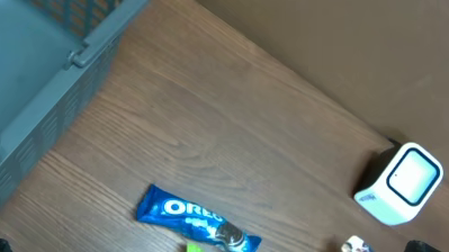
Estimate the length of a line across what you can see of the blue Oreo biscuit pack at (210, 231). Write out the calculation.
Real span ≈ 17.8 cm
Endpoints: (142, 200), (254, 251)
Span in the image = √((254 − 142)² + (251 − 200)²) = 123 px
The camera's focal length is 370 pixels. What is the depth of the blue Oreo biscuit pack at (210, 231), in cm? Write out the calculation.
Distance = focal length × real span ÷ span in the image = 370 × 17.8 ÷ 123 = 53.5 cm
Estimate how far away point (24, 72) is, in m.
0.527
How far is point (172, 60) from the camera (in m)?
0.636
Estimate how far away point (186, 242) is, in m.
0.545
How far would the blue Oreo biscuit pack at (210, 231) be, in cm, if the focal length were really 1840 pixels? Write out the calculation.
Distance = focal length × real span ÷ span in the image = 1840 × 17.8 ÷ 123 = 266.3 cm
